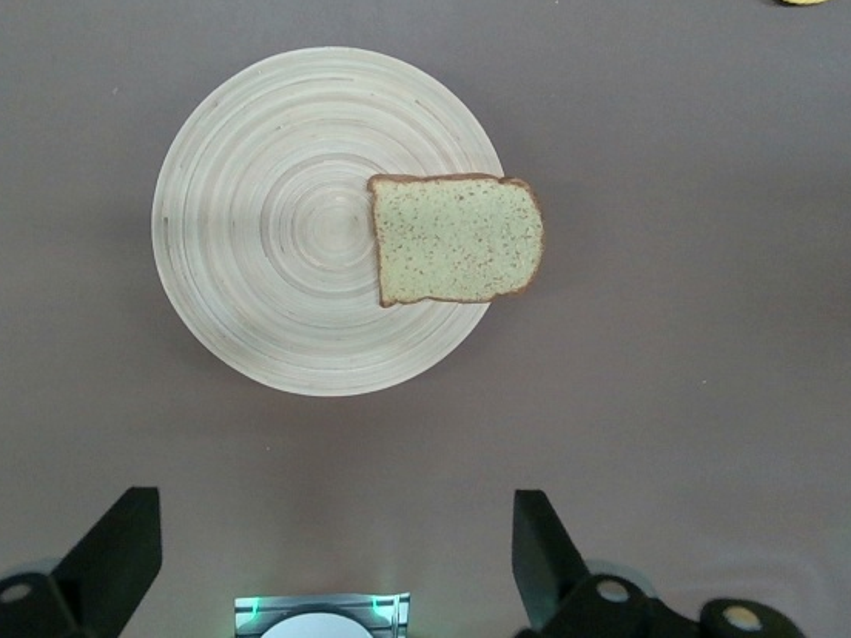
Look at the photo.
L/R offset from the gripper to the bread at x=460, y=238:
right: 0.078 meters
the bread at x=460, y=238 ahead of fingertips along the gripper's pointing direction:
0.344 meters
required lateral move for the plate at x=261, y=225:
left
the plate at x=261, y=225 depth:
0.519 meters
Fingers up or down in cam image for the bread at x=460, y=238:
up
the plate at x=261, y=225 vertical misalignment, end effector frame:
up: 0.073 meters
